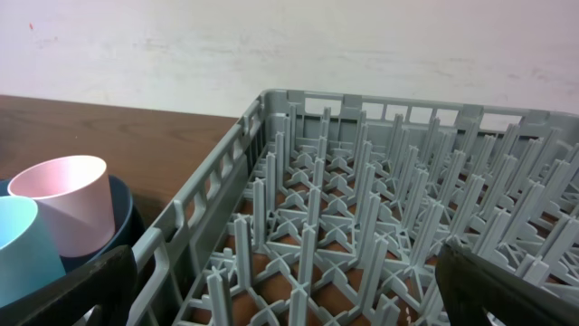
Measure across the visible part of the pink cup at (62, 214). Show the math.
True size ≈ 9.6 cm
Edge pixels: (54, 159), (69, 257)
Size in the image = √((69 − 54)² + (257 − 159)²) = 99 px
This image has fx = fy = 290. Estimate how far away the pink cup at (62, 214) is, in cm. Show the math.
Distance from the camera = focal length × true size ÷ size in the image = 290 × 9.6 ÷ 99 = 28.1 cm
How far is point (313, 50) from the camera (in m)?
0.548
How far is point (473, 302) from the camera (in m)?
0.075
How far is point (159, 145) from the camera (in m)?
0.524
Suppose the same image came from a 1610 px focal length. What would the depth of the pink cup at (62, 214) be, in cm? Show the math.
Distance from the camera = focal length × true size ÷ size in the image = 1610 × 9.6 ÷ 99 = 156.1 cm
